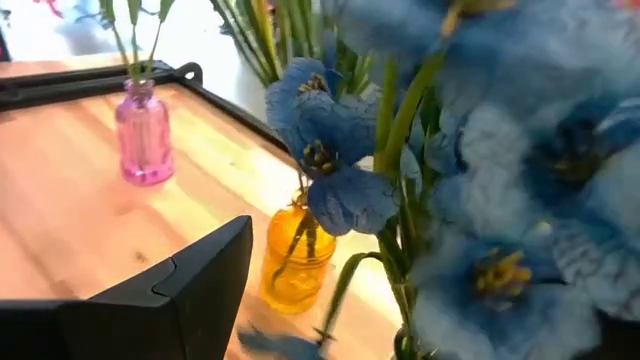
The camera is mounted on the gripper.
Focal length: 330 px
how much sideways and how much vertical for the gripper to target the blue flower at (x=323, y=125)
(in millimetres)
9 millimeters left, 36 millimeters up
